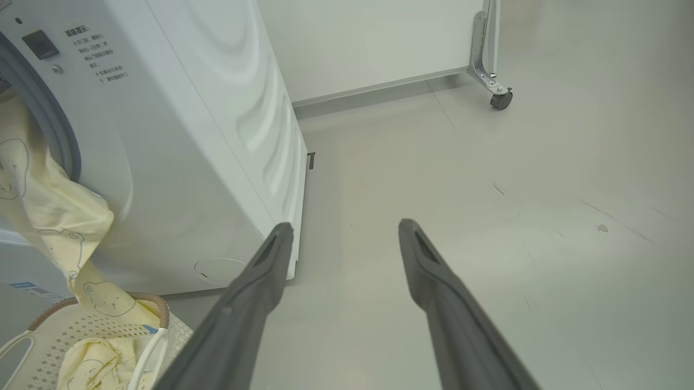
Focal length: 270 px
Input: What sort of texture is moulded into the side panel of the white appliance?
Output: The side panel has raised, wavy ridges moulded into it.
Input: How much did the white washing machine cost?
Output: The photo doesn't show the washing machine's price, so I can't tell.
Input: I'd like the distance from the camera to the small caster seen at (500,101). No need to be exact. Don't use digits.
Output: Seventy-eight centimetres
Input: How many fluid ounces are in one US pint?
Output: 16 US fluid ounces
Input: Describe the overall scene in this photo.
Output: A white front-loading washing machine stands on the left, with pale yellow patterned fabric hanging out of its door into a light-coloured basket. A white panel on a wheeled stand is behind it, and a smooth grey floor fills the rest of the view. Two dark gripper fingers reach in from the bottom edge.
Input: Does the spot at pixel (488,150) appear deeper in the image than the spot at pixel (619,237)? Reply YES or NO.
Output: YES
Input: Length of the straight line joining the spot at pixel (619,237) and the small caster seen at (500,101)? No need to be exact. Don't use digits.
Output: Forty-seven centimetres
Input: Please estimate how far the spot at pixel (200,227) lies from the spot at pixel (488,150). No need to be exact. Don't use digits.
Output: Sixty-six centimetres
